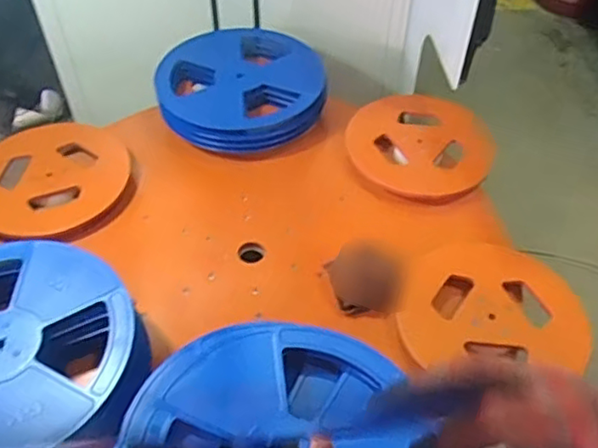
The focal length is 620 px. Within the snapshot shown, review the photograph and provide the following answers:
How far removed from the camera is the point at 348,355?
0.712 metres

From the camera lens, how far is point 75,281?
0.809m

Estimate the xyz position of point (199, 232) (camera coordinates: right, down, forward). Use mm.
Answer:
(-166, 15, 1029)

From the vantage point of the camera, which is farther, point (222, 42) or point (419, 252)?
point (222, 42)

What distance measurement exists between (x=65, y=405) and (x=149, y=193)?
0.459m

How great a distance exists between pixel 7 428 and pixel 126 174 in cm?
51.5

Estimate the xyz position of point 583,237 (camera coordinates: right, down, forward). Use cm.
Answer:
(75.3, 3.5, 163.6)

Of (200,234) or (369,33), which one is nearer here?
(200,234)

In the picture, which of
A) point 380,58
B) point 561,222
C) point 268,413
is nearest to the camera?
point 268,413

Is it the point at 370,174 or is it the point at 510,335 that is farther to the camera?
the point at 370,174

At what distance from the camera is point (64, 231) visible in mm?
998

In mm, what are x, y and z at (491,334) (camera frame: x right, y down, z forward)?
(270, 155, 865)

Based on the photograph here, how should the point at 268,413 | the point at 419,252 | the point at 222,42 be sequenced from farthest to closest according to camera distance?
1. the point at 222,42
2. the point at 419,252
3. the point at 268,413

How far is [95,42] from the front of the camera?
1.284 metres

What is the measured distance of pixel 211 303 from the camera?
938 mm

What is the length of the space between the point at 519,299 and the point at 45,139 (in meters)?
0.852

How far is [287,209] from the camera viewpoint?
104.3cm

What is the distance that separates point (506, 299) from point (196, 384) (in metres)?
0.481

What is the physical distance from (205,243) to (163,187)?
15.0 cm

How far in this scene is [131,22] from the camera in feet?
4.152

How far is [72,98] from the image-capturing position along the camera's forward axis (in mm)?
1377

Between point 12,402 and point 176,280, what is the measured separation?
0.313 metres

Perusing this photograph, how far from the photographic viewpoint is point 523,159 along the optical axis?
1730mm
